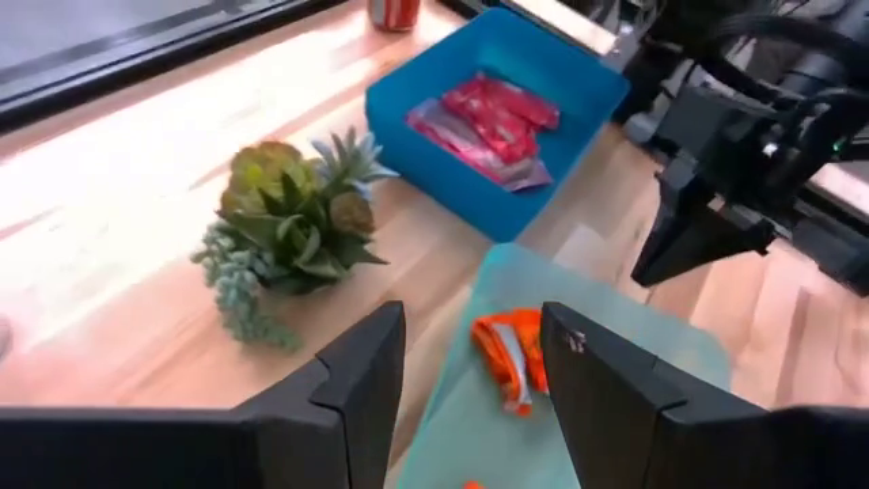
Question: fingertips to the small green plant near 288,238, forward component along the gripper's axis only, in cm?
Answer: about 15 cm

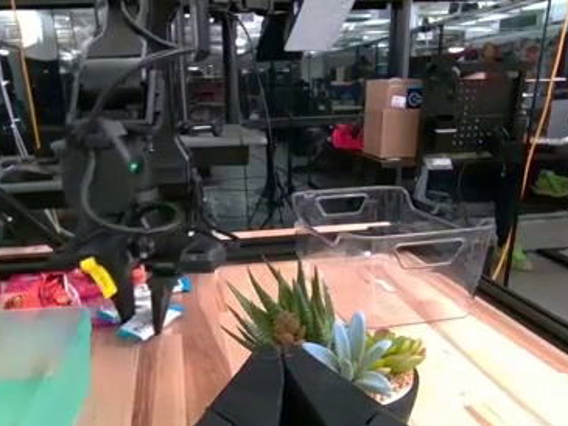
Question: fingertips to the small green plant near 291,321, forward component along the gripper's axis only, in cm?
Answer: about 21 cm

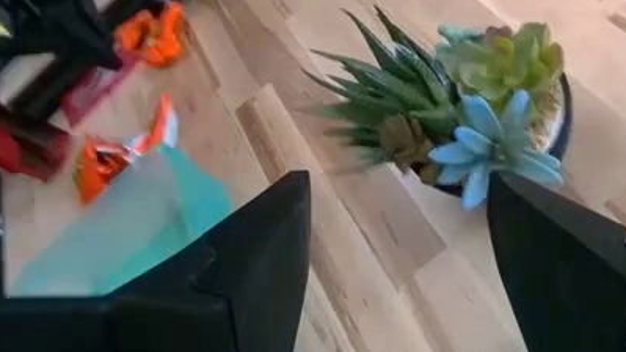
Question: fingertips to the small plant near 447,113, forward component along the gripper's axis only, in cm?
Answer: about 15 cm

